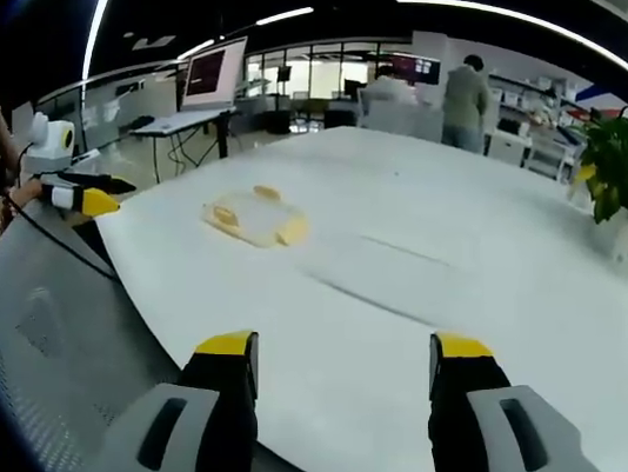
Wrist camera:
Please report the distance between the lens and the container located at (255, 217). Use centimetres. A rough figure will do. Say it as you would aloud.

forty centimetres

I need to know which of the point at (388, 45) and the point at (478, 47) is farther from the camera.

the point at (388, 45)

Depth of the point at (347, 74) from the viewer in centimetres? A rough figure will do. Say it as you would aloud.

four hundred fifty-one centimetres

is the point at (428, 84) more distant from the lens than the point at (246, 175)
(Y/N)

Y

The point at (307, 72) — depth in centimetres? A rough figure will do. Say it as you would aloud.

four hundred seventy-three centimetres

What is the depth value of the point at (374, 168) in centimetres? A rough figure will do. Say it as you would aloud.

sixty-three centimetres

